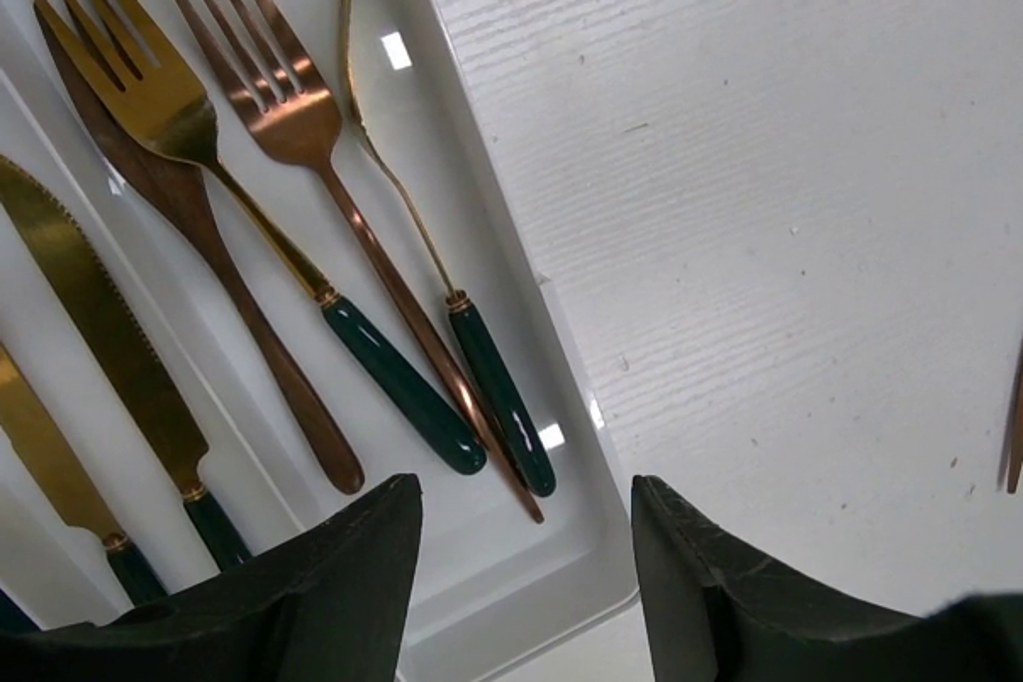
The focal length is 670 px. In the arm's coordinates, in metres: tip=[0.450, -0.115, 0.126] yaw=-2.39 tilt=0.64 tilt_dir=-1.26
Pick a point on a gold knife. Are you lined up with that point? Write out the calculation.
Gold knife: at (46, 228)
Spot straight below the gripper: (451, 381)
Gap right in the picture ≈ -0.114 m
Gap up in the picture ≈ 0.056 m
Picture right, in the arm's axes = (cos(yaw), sin(yaw)) = (cos(-2.39), sin(-2.39)) = (-0.731, -0.683)
Picture up, in the arm's axes = (-sin(yaw), cos(yaw)) = (0.683, -0.731)
Move = gap right × picture right + gap up × picture up = -0.114 × (-0.731, -0.683) + 0.056 × (0.683, -0.731) = (0.122, 0.037) m
Goal = tip + move = (0.450, -0.115) + (0.122, 0.037) = (0.572, -0.078) m
Distance to move = √(0.122² + 0.037²) = 0.127 m
Lined up (within 0.02 m)? 0.127 ≥ 0.02, so no
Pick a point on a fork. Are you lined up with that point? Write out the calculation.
Fork: at (296, 119)
Spot straight below the gripper: (451, 381)
Gap right in the picture ≈ -0.042 m
Gap up in the picture ≈ 0.086 m
Picture right, in the arm's axes = (cos(yaw), sin(yaw)) = (cos(-2.39), sin(-2.39)) = (-0.731, -0.683)
Picture up, in the arm's axes = (-sin(yaw), cos(yaw)) = (0.683, -0.731)
Move = gap right × picture right + gap up × picture up = -0.042 × (-0.731, -0.683) + 0.086 × (0.683, -0.731) = (0.089, -0.034) m
Goal = tip + move = (0.450, -0.115) + (0.089, -0.034) = (0.539, -0.149) m
Distance to move = √(0.089² + (-0.034)²) = 0.095 m
Lined up (within 0.02 m)? 0.095 ≥ 0.02, so no
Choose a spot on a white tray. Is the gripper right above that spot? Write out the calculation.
White tray: at (506, 586)
Spot straight below the gripper: (451, 381)
Gap right in the picture ≈ 0.021 m
Gap up in the picture ≈ -0.095 m
Picture right, in the arm's axes = (cos(yaw), sin(yaw)) = (cos(-2.39), sin(-2.39)) = (-0.731, -0.683)
Picture up, in the arm's axes = (-sin(yaw), cos(yaw)) = (0.683, -0.731)
Move = gap right × picture right + gap up × picture up = 0.021 × (-0.731, -0.683) + (-0.095) × (0.683, -0.731) = (-0.080, 0.055) m
Goal = tip + move = (0.450, -0.115) + (-0.080, 0.055) = (0.370, -0.060) m
Distance to move = √((-0.080)² + 0.055²) = 0.097 m
Lined up (within 0.02 m)? 0.097 ≥ 0.02, so no
